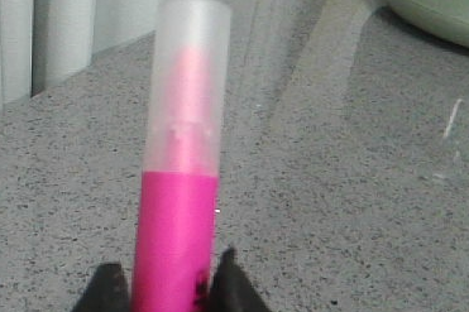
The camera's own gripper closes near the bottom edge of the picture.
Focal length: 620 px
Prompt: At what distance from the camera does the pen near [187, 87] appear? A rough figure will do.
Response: 5 inches.

